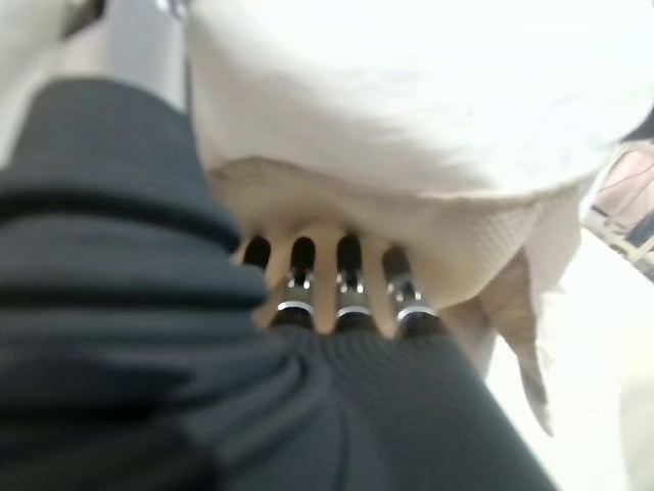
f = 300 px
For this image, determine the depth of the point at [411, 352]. 7.1 cm
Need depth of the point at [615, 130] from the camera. 11.0 cm
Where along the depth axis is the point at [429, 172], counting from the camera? 9.8 cm
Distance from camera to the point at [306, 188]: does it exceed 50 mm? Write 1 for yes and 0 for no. 1
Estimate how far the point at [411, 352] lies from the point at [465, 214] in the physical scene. 5.8 cm
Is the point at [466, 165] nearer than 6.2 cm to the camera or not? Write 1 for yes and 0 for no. 0
